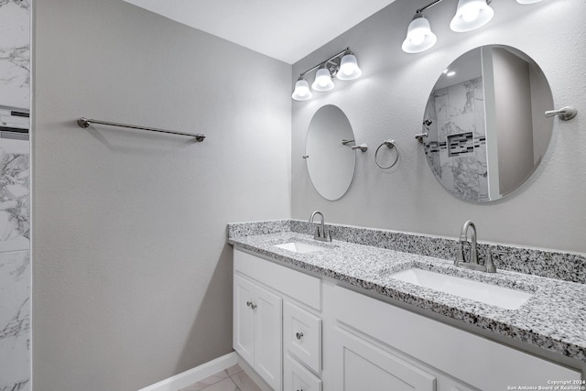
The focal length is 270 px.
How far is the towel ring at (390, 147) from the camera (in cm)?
158.1
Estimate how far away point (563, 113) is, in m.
1.012
